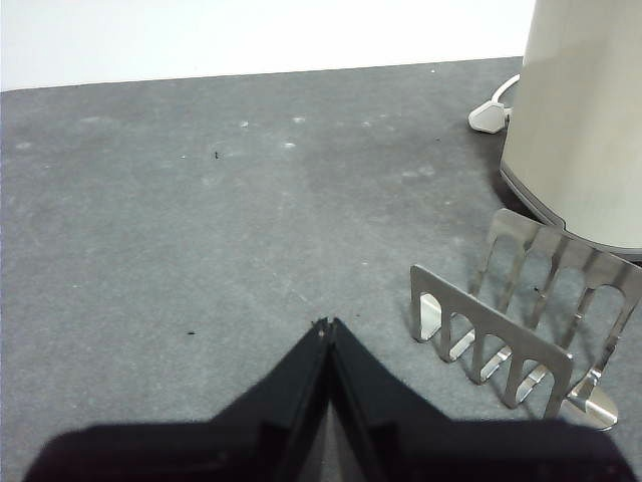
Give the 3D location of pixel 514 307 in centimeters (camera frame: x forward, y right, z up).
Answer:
(28.2, 11.4, -4.1)

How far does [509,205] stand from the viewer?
375 mm

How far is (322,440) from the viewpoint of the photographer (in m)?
0.113

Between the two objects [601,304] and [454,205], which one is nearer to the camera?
[601,304]

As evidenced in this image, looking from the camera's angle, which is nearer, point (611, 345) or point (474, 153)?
point (611, 345)

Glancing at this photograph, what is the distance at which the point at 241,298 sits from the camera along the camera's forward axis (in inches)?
11.38

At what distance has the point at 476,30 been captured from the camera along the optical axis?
0.713m

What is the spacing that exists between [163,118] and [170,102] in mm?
56

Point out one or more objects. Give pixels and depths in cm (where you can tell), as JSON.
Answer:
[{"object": "toaster", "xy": [582, 111], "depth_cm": 27.2}, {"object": "rack", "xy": [522, 321]}]

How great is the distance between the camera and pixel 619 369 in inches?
9.55

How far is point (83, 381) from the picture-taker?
0.242 meters

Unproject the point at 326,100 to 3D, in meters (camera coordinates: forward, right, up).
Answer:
(0.585, -0.003, 0.180)

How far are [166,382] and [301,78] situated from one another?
521 mm

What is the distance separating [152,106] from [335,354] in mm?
552

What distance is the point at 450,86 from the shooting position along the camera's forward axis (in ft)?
2.023

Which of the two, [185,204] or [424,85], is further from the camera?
[424,85]

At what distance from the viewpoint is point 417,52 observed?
716mm

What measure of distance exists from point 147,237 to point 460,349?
239mm
